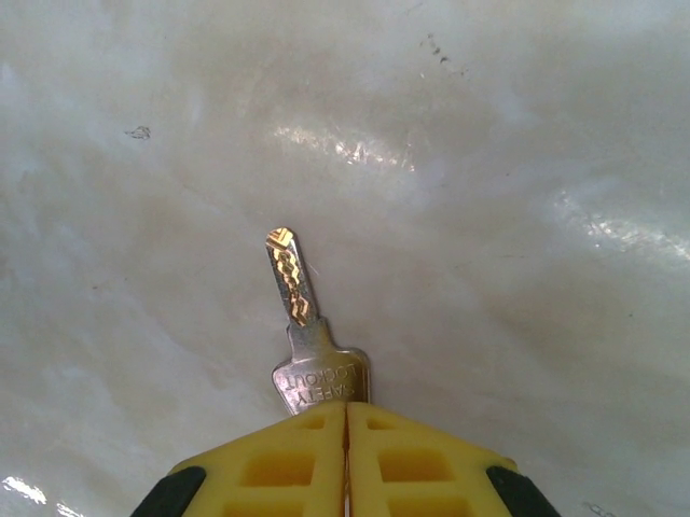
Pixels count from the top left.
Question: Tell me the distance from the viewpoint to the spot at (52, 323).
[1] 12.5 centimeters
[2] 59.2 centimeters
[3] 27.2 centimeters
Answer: 1

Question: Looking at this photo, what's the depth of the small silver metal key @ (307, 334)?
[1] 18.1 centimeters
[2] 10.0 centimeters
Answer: 2

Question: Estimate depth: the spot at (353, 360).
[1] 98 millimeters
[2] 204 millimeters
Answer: 1

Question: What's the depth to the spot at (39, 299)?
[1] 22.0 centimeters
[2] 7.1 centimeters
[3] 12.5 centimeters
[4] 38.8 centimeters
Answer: 3

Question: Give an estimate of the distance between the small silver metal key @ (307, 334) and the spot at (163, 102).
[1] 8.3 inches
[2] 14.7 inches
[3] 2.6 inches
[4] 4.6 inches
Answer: 3

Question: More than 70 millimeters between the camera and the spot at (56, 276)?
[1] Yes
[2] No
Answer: 1

